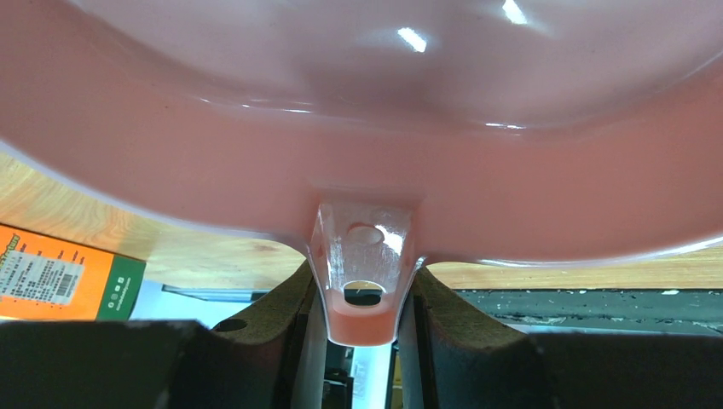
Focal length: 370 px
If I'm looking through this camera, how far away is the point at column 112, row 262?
0.333 meters from the camera.
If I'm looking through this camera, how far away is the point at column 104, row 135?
0.086 meters from the camera.
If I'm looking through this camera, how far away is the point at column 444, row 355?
0.060 meters from the camera.
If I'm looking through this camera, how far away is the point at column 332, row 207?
0.092 meters from the camera.
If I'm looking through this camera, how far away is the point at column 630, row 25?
0.067 meters from the camera.
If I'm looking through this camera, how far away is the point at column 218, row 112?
0.097 meters from the camera.
